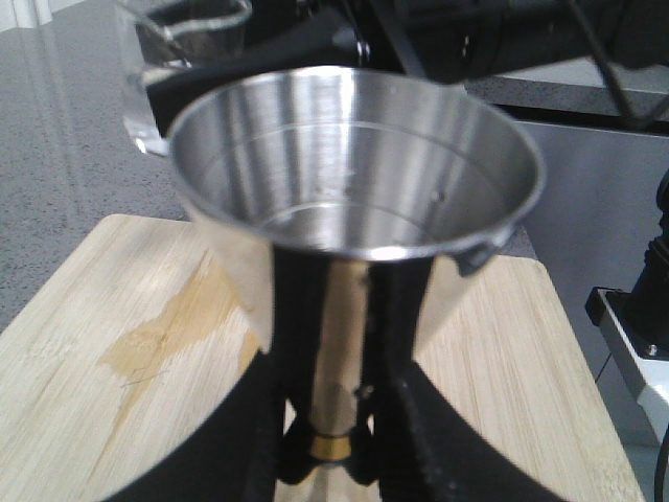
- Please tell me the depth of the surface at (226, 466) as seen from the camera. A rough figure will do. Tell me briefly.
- The camera is separated from the surface at (226, 466) by 69 mm.
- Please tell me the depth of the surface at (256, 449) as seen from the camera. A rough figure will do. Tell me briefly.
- The camera is separated from the surface at (256, 449) by 73 mm.
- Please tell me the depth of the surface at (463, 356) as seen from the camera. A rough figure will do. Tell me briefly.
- The camera is separated from the surface at (463, 356) by 251 mm.
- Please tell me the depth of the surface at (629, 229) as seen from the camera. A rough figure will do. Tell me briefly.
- The camera is separated from the surface at (629, 229) by 870 mm.
